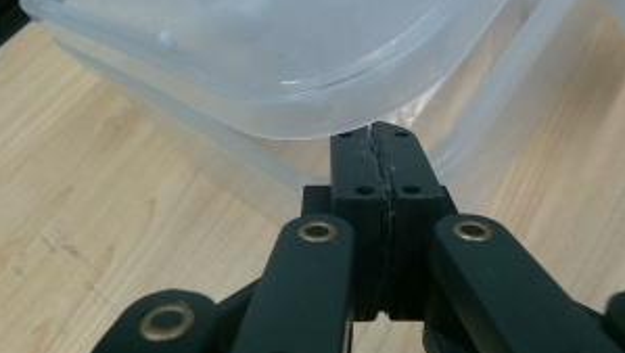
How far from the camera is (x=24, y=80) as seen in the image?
356 millimetres

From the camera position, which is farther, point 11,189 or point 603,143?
point 11,189

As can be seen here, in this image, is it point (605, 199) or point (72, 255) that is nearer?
point (605, 199)

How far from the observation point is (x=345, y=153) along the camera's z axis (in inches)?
4.21

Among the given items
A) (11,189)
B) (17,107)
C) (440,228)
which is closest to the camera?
(440,228)

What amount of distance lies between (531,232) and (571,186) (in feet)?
0.099

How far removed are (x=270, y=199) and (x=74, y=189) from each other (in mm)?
136

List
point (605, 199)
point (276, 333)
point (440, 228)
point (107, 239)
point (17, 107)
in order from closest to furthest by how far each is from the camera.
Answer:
point (276, 333) → point (440, 228) → point (605, 199) → point (107, 239) → point (17, 107)

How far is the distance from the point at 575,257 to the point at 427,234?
0.449 ft

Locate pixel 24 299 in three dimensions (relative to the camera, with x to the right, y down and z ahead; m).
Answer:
(-0.155, 0.066, 0.252)

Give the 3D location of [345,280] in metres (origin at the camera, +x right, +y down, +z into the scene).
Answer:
(0.005, 0.015, 0.066)

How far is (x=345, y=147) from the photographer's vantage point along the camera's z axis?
113 millimetres

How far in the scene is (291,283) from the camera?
6.6 centimetres

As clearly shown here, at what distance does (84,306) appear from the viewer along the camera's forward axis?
0.240 meters

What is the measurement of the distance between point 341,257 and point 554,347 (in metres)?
0.031

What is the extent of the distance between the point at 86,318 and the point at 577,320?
23.9cm

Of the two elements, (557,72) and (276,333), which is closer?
(276,333)

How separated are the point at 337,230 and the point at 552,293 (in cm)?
3.4

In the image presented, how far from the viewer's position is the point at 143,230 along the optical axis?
0.254 m

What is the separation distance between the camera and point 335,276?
0.218 ft

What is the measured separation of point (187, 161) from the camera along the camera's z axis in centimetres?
27.0

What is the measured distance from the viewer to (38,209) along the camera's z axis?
0.929ft

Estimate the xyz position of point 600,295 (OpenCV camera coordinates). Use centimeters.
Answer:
(11.7, 4.8, 17.8)
